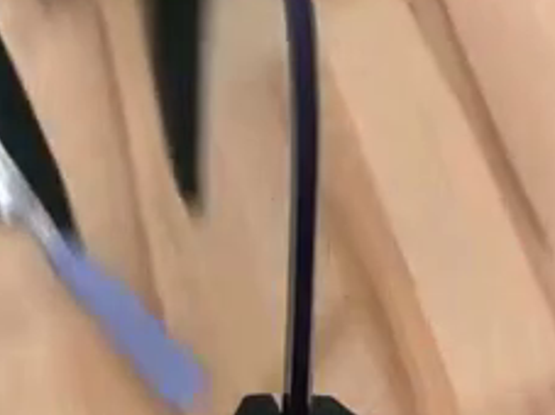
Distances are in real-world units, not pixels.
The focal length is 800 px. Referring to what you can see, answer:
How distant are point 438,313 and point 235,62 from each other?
15.0 centimetres

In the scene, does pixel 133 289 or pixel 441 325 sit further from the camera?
pixel 133 289

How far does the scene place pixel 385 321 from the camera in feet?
0.942

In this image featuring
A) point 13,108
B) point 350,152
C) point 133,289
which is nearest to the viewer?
point 13,108

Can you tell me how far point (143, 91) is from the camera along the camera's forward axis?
360 mm

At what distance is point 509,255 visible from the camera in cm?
29.7

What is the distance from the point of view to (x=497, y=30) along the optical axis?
35.6 cm

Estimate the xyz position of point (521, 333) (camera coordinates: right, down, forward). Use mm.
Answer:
(85, 44, 280)

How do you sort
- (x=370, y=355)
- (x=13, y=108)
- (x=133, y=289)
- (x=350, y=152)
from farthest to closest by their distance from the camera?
(x=350, y=152)
(x=133, y=289)
(x=370, y=355)
(x=13, y=108)

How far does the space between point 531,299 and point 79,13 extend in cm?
24.9

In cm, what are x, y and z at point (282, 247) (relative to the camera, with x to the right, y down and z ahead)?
(0.1, 1.6, 30.8)

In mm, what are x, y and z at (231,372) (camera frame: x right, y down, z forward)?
(-17, 60, 282)

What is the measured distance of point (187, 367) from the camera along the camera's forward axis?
11.11 inches

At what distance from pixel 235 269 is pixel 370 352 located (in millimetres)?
61

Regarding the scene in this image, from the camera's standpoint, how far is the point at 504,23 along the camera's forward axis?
35.8cm

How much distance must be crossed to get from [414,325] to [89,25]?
0.216m

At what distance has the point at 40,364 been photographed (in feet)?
0.954

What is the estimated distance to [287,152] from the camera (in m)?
0.333

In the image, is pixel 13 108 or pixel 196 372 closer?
pixel 13 108

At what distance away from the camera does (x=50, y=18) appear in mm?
393

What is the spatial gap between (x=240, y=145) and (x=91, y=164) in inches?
2.55

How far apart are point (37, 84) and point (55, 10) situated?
0.153 ft

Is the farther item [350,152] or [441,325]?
[350,152]
